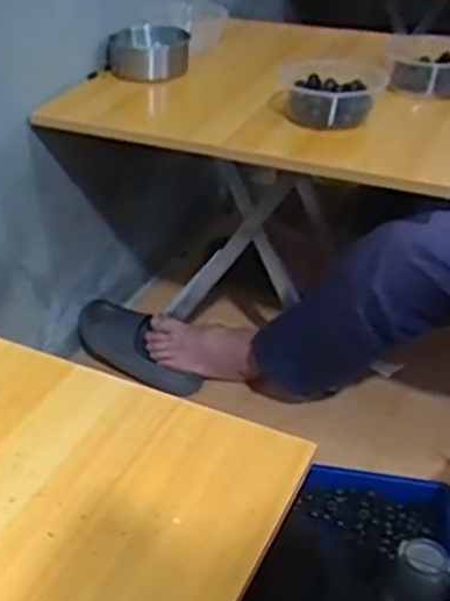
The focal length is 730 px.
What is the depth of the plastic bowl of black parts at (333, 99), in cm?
103.2
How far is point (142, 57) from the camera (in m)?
1.208
